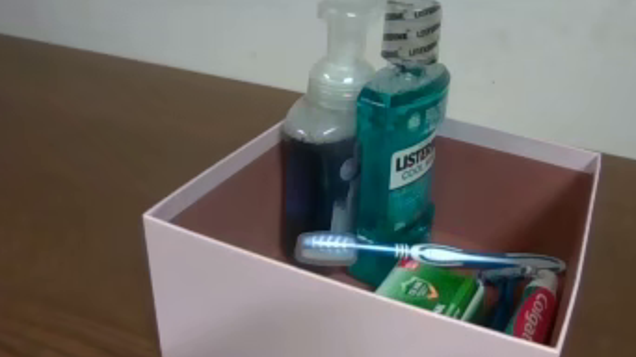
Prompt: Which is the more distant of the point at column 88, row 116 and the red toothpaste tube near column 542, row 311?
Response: point at column 88, row 116

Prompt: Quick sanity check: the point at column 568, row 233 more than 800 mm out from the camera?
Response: no

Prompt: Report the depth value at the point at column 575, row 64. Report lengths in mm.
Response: 554

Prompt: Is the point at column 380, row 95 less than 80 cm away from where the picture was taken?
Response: yes

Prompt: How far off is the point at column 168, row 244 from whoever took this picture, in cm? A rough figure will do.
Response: 29

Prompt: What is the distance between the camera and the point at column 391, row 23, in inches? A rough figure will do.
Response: 13

